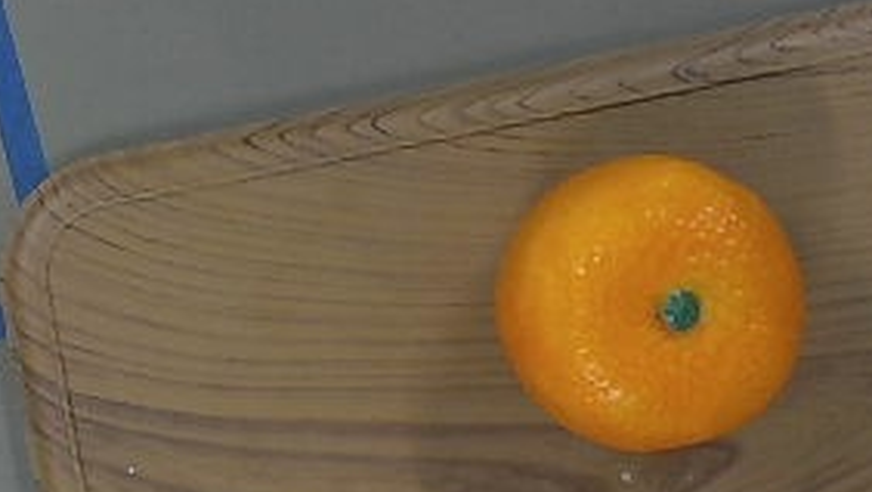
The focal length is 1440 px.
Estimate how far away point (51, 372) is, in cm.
37.9
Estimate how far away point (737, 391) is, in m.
0.325
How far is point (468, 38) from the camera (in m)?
0.394
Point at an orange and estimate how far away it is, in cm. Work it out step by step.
Position in the image: (647, 295)
Edges: (505, 352), (793, 256)
Apparent span = √((793 − 505)² + (352 − 256)²) = 304 px
Actual span ≈ 7.0 cm
Distance = focal length × actual span / apparent span = 1440 × 7.0 / 304 = 33.2 cm
